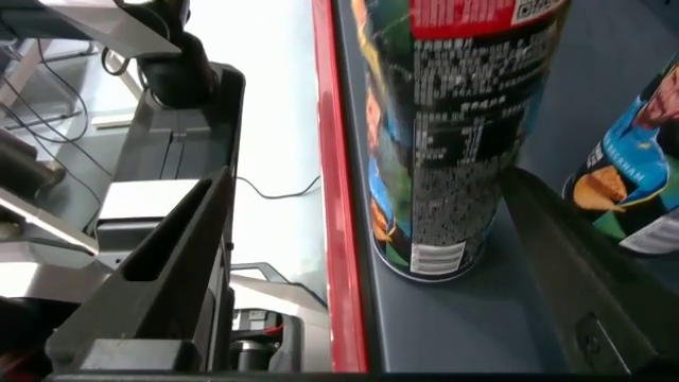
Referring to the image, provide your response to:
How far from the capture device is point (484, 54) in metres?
0.084

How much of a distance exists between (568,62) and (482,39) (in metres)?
0.258

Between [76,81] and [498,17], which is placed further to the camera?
[76,81]

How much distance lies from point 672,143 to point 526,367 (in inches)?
4.70

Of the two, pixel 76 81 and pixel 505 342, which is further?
pixel 76 81

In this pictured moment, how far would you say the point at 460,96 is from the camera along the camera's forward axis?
9.4 centimetres

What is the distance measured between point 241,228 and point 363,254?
1069 millimetres

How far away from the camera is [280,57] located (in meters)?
1.620

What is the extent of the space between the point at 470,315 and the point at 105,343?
0.167 m

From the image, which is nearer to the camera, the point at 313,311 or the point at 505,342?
the point at 505,342

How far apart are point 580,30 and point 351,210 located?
0.259 m

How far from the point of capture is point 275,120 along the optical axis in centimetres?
143.1

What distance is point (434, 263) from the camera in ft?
0.554

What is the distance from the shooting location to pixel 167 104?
463 mm

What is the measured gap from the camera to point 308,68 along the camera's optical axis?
60.82 inches

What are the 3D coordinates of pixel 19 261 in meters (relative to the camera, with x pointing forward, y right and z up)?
(0.337, -0.307, -0.065)

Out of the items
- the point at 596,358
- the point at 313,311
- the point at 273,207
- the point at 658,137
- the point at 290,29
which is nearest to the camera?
the point at 596,358

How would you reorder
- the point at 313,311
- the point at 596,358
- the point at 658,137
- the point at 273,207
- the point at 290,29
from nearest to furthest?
the point at 596,358
the point at 658,137
the point at 313,311
the point at 273,207
the point at 290,29

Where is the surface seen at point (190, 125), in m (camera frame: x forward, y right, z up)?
(0.454, -0.191, 0.089)

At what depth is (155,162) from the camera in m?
0.426

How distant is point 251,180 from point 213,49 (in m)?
0.893

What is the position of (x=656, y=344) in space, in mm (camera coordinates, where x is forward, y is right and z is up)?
(63, 59, -27)

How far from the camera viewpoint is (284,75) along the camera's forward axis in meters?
1.552
